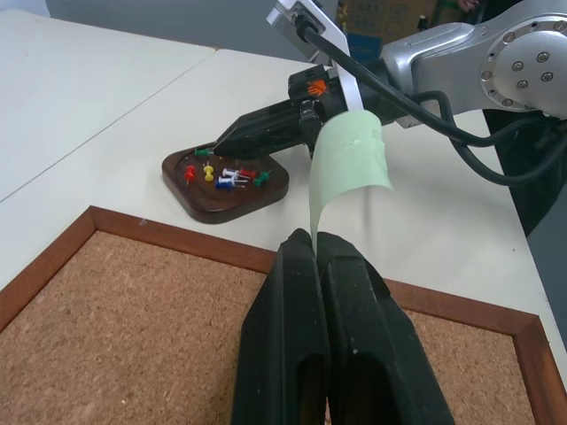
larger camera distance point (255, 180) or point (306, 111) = point (255, 180)
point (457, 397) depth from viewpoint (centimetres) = 16
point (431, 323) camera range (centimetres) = 19
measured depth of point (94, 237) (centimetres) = 22
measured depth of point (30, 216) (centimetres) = 25
